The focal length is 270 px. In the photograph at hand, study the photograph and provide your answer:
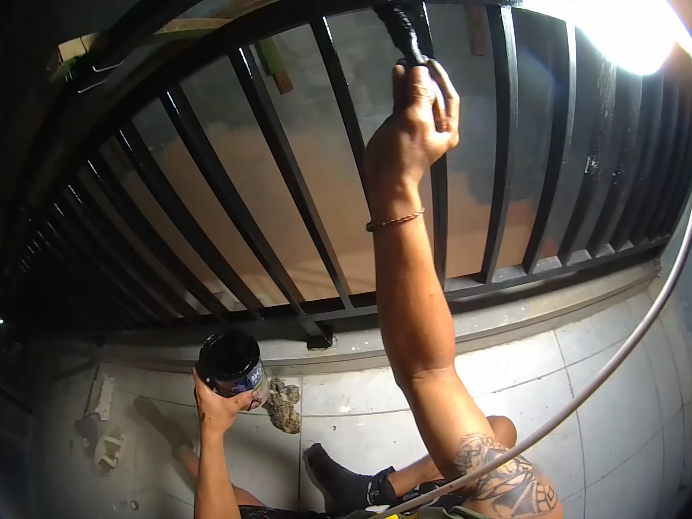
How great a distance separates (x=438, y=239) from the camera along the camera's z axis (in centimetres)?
41.6

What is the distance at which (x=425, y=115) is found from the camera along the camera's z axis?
0.19 meters

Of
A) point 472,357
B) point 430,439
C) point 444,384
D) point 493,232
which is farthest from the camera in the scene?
point 472,357

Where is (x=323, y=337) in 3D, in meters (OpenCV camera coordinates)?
(-0.056, 0.198, 0.652)

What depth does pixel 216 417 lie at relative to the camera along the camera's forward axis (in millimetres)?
318

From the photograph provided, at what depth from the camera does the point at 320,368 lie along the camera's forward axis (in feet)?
2.48

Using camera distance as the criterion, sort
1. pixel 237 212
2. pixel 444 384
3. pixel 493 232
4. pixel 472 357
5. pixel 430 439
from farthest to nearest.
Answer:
pixel 472 357, pixel 493 232, pixel 237 212, pixel 444 384, pixel 430 439

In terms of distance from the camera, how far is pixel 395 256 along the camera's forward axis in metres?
0.25

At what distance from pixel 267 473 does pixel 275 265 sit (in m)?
0.63

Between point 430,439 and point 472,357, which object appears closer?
point 430,439

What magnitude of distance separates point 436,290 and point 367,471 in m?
0.57

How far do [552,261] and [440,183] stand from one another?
39.3 centimetres

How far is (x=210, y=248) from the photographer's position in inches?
17.45

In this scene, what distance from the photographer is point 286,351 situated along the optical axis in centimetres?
68.5

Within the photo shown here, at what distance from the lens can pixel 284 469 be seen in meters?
0.57

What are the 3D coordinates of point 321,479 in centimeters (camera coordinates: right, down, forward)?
(-6.0, 57.1, 51.5)

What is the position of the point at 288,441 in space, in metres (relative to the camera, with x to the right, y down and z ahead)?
(-0.164, 0.526, 0.628)

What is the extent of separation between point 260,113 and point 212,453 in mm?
481

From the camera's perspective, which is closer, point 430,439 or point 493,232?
point 430,439

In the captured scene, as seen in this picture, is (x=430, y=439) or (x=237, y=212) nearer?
(x=430, y=439)

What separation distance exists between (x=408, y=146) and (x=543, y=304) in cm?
62.5

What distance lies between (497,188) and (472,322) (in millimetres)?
368

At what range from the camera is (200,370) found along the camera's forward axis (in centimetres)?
35.1
